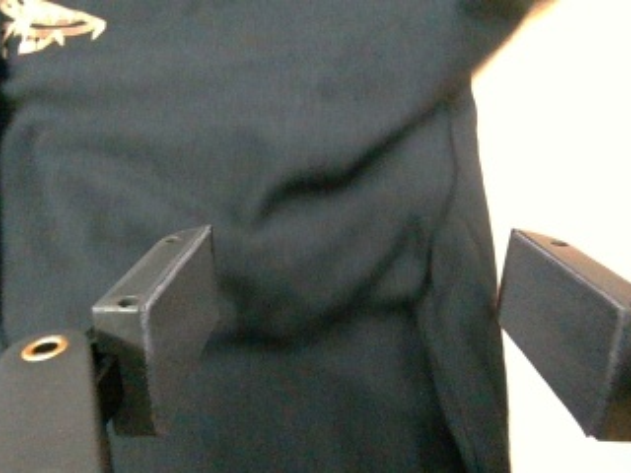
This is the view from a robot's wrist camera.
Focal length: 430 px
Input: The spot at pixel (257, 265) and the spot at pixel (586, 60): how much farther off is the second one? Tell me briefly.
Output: Just about 5.4 cm.
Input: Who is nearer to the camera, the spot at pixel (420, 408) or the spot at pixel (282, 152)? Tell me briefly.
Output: I'd say the spot at pixel (420, 408).
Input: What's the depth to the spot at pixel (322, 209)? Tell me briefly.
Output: It's about 12.9 cm away.
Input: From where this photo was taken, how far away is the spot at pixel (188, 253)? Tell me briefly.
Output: The camera is 7.3 cm from the spot at pixel (188, 253).
